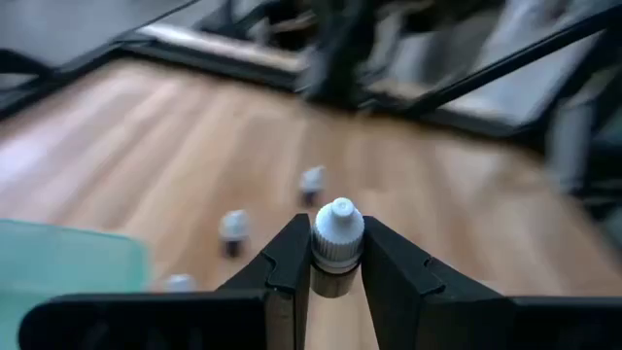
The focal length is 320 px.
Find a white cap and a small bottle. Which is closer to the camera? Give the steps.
White cap: at (340, 224), depth: about 9.1 cm
Small bottle: at (234, 224), depth: about 25.4 cm
Depths: 9.1 < 25.4
Closer: white cap
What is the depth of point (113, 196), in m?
0.299
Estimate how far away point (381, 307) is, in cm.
8.6
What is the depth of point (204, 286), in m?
0.253
